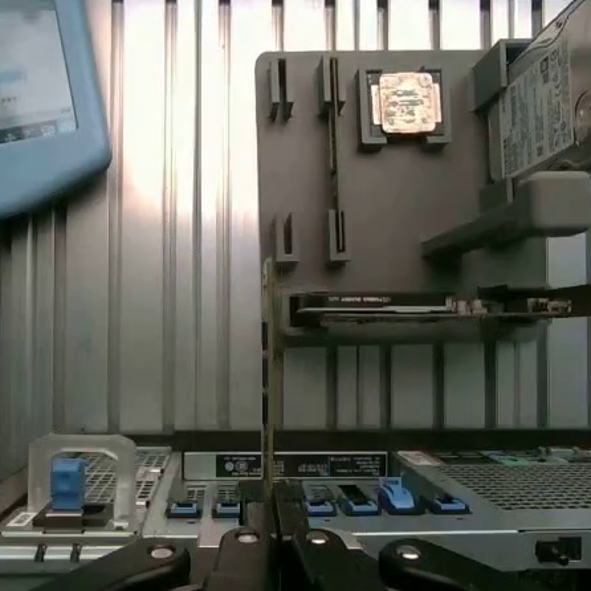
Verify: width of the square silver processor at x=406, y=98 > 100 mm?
No.

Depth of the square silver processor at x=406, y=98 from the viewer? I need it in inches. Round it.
15

